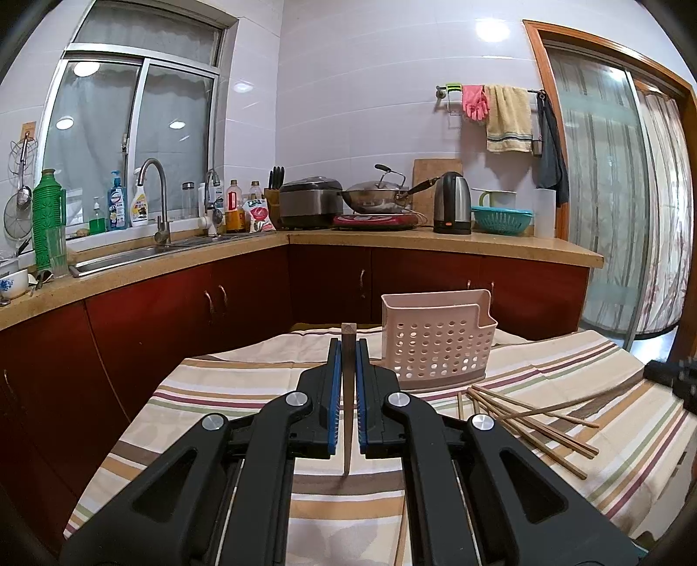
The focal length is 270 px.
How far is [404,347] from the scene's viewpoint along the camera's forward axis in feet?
1.219

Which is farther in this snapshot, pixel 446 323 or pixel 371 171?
pixel 371 171

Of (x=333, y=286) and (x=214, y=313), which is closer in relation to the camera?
(x=214, y=313)

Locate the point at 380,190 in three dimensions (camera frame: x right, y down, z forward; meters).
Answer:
(0.124, -0.362, 1.023)

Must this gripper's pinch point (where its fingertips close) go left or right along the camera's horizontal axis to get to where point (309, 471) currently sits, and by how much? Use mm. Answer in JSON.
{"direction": "left", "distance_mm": 45}

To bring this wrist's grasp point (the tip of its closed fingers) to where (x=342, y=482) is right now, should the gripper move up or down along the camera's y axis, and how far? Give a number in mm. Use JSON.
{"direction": "down", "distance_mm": 187}

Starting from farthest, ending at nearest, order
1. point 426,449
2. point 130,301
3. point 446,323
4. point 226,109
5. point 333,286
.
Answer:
point 226,109 → point 333,286 → point 130,301 → point 446,323 → point 426,449

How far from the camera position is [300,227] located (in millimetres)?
1179

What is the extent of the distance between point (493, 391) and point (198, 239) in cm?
119.0

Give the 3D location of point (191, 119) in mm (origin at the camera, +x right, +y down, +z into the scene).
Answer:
(-970, -994, 1214)

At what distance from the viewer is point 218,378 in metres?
0.419

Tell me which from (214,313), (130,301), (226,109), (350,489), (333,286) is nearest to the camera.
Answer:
(350,489)

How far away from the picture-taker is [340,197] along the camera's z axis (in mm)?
1213

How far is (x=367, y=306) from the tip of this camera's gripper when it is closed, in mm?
831

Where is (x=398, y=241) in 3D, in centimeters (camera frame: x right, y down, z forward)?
(15.7, -12.7, 83.8)

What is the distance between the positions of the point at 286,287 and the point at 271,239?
0.218 m

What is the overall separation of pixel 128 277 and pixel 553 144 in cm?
162.9

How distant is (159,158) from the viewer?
109.5cm

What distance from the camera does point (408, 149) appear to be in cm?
127.7

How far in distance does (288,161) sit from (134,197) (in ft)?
3.342

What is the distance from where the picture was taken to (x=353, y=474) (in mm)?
246

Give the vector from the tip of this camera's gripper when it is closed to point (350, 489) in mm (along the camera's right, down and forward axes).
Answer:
(1, 189, 95)

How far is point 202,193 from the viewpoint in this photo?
122.0 centimetres

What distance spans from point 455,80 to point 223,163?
1.360 meters

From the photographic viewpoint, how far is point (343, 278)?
0.974m

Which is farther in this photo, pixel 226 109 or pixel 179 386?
pixel 226 109

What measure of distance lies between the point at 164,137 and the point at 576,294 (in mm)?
2003
